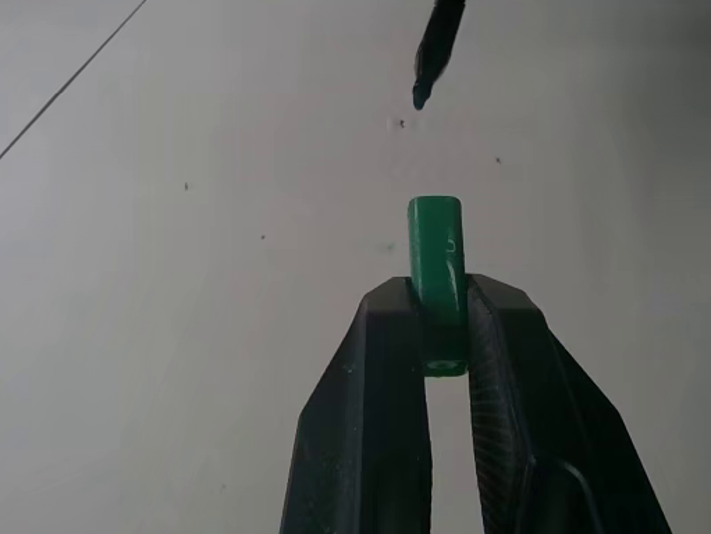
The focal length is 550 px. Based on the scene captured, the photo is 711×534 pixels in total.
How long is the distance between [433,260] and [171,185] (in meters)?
0.159

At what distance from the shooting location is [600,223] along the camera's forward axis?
0.193 meters

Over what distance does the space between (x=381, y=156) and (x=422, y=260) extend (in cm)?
13.3

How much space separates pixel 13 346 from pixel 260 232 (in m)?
0.089

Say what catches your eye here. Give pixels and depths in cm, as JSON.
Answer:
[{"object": "cap", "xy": [436, 271], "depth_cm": 9.6}]

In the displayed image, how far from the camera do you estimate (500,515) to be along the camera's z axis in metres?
0.068

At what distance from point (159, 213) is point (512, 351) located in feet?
0.582

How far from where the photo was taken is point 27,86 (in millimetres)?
279

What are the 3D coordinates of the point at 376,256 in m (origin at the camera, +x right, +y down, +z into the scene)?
(0.008, -0.004, 0.193)

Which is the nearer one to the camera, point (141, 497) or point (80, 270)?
point (141, 497)

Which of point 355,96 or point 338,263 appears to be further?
point 355,96

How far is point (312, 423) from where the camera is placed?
68 mm

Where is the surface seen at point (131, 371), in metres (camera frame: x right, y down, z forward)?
(-0.070, 0.033, 0.176)

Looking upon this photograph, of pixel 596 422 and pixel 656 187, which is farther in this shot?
pixel 656 187

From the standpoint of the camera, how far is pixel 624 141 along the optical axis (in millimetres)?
215

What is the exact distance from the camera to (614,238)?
0.188 meters

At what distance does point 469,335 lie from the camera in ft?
0.294

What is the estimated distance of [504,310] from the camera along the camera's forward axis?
0.255ft
